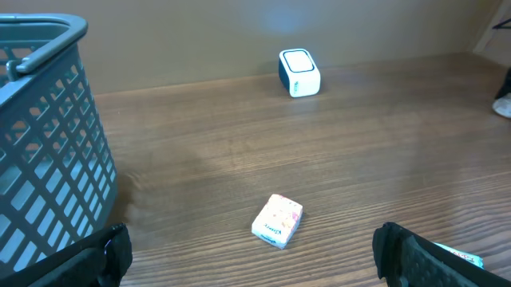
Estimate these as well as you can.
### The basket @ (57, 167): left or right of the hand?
left

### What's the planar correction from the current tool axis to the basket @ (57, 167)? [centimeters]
21.4 to the left, 7.2 down

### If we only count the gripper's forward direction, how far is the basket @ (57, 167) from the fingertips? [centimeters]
16.6

